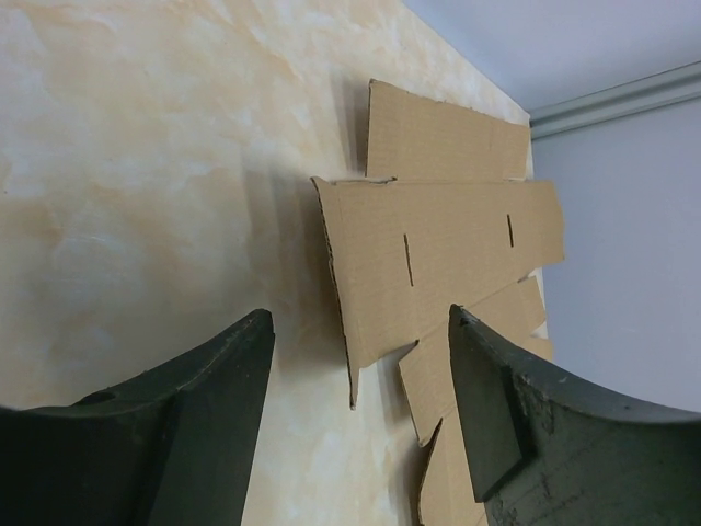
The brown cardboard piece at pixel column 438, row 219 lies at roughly 27.7 cm from the camera.
